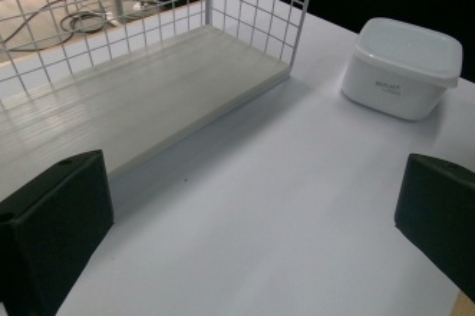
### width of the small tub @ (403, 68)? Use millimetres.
110

